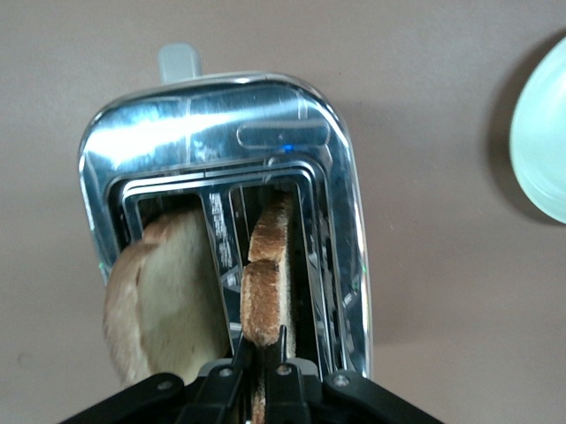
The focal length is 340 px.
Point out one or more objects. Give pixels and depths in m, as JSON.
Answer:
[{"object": "browned bread slice", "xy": [265, 283], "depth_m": 0.147}]

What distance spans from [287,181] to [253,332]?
0.077 metres

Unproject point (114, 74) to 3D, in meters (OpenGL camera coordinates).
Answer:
(-0.170, 0.140, -0.337)

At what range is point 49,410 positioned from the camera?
1.501 ft

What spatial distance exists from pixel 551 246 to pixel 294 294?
1.081 ft

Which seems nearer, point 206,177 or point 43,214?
point 206,177

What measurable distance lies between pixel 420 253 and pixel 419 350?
0.125 metres

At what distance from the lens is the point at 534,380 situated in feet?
1.362

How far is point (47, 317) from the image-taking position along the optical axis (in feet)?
1.370

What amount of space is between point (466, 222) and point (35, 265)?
0.490 metres

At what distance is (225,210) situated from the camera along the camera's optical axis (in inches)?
7.21

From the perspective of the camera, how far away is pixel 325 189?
0.581 feet

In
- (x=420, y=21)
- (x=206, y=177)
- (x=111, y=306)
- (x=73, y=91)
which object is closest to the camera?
(x=111, y=306)

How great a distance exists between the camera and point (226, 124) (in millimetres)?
169

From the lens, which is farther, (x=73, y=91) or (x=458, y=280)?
(x=458, y=280)

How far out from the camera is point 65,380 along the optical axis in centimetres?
44.3

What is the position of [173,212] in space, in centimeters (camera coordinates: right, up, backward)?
(-6.4, 0.2, -19.6)

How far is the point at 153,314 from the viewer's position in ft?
0.539
